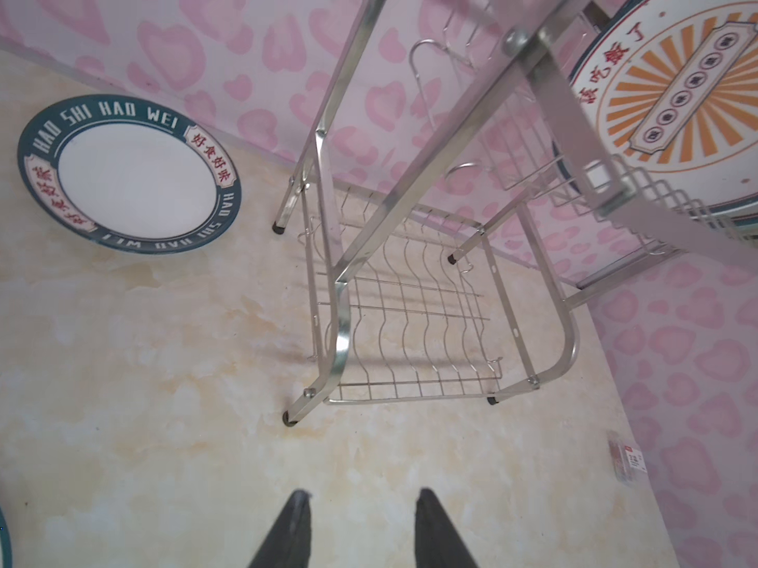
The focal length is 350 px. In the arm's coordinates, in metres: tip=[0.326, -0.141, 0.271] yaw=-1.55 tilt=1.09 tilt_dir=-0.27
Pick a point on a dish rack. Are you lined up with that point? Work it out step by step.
Dish rack: at (403, 327)
Spot straight below the gripper: (205, 531)
Error right in the picture ≈ 0.211 m
Error up in the picture ≈ 0.232 m
Picture right, in the arm's axes = (cos(yaw), sin(yaw)) = (cos(-1.55), sin(-1.55)) = (0.021, -1.000)
Picture up, in the arm's axes = (-sin(yaw), cos(yaw)) = (1.000, 0.021)
Move = error right · picture right + error up · picture up = 0.211 · (0.021, -1.000) + 0.232 · (1.000, 0.021) = (0.236, -0.206) m
Goal = tip + move = (0.326, -0.141) + (0.236, -0.206) = (0.562, -0.347) m
Length of the move = √(0.236² + (-0.206)²) = 0.313 m
Lined up (within 0.02 m)? 0.313 ≥ 0.02, so no
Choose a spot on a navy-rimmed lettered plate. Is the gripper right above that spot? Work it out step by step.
Navy-rimmed lettered plate: at (126, 171)
Spot straight below the gripper: (205, 531)
Error right in the picture ≈ -0.151 m
Error up in the picture ≈ 0.318 m
Picture right, in the arm's axes = (cos(yaw), sin(yaw)) = (cos(-1.55), sin(-1.55)) = (0.021, -1.000)
Picture up, in the arm's axes = (-sin(yaw), cos(yaw)) = (1.000, 0.021)
Move = error right · picture right + error up · picture up = -0.151 · (0.021, -1.000) + 0.318 · (1.000, 0.021) = (0.315, 0.158) m
Goal = tip + move = (0.326, -0.141) + (0.315, 0.158) = (0.641, 0.017) m
Length of the move = √(0.315² + 0.158²) = 0.352 m
Lined up (within 0.02 m)? 0.352 ≥ 0.02, so no
